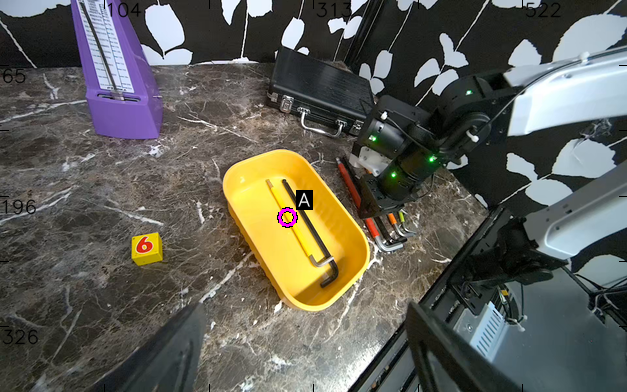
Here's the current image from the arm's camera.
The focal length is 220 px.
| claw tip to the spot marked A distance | 30.3 cm. |
